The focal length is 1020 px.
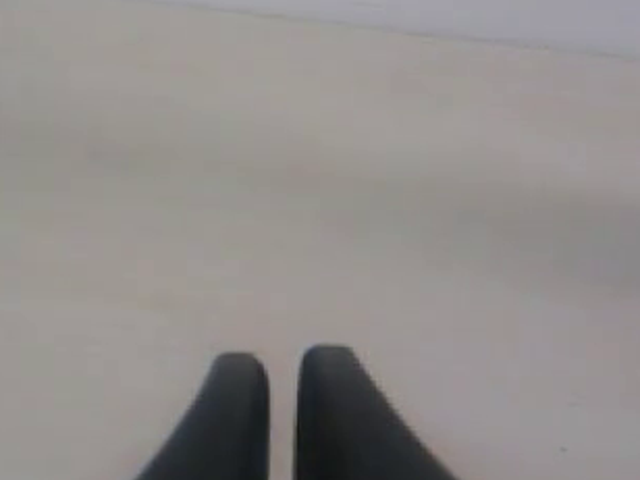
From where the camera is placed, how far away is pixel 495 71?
677 millimetres

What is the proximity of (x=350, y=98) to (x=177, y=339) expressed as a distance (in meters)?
0.25

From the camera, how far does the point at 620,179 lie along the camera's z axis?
0.57 meters

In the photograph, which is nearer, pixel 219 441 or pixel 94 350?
pixel 219 441

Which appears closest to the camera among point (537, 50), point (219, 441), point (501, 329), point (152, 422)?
point (219, 441)

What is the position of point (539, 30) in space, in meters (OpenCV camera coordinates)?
(0.152, -0.146, 0.712)

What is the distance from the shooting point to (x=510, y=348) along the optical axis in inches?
17.12

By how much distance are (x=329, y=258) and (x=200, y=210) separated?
0.225 feet

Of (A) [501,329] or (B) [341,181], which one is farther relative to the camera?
(B) [341,181]

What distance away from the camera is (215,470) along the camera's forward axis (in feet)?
0.29

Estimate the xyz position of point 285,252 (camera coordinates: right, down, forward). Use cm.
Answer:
(-1.6, 0.6, 47.0)

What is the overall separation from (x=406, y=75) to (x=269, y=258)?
9.15 inches

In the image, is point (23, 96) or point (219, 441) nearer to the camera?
point (219, 441)

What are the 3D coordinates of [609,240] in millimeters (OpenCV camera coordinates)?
(144, 0, 518)

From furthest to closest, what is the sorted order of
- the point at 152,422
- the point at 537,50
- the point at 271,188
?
the point at 537,50 > the point at 271,188 > the point at 152,422

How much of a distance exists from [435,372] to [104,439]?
0.14 m

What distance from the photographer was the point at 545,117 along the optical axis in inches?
24.68

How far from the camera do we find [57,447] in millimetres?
355

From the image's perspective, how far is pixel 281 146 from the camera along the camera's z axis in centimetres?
55.2

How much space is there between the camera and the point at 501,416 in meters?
0.40

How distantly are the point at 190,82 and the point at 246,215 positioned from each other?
14.2 cm

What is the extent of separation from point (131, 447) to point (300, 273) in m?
0.13

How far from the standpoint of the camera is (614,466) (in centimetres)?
38.5
